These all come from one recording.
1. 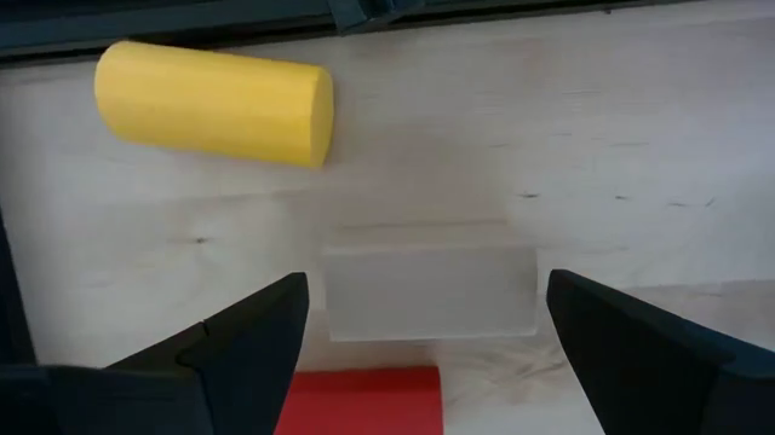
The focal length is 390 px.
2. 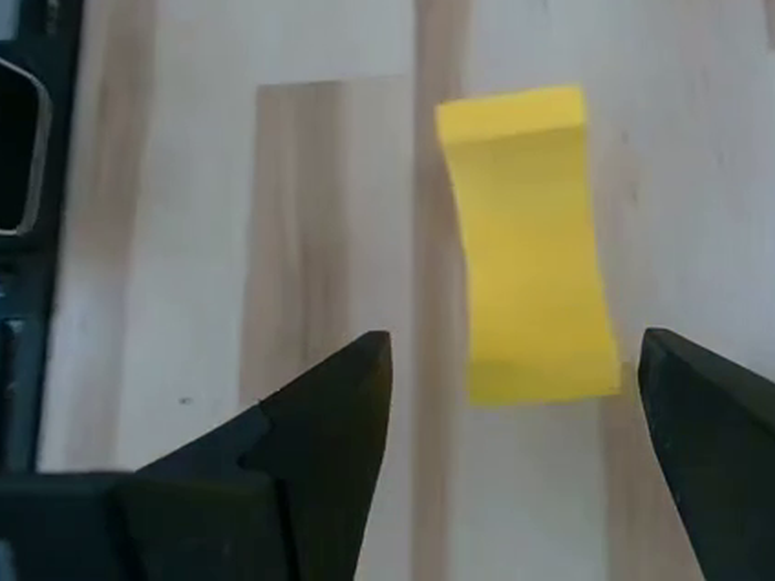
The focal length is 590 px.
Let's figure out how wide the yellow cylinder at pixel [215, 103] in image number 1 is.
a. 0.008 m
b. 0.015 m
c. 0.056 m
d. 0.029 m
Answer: d.
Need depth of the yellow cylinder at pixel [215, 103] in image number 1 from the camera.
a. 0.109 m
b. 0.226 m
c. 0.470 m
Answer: a.
